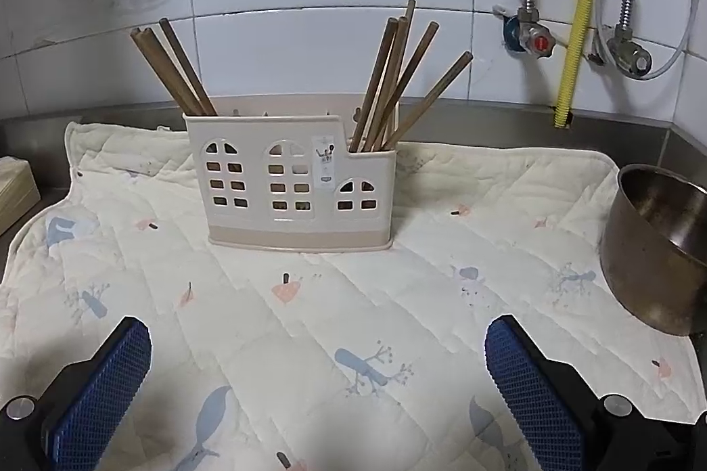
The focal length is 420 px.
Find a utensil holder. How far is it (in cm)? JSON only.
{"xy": [276, 169], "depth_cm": 37.1}
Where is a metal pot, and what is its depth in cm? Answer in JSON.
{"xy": [655, 233], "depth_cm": 25.4}
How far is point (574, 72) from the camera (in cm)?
40.7
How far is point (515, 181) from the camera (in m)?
0.457
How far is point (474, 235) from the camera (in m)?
0.421
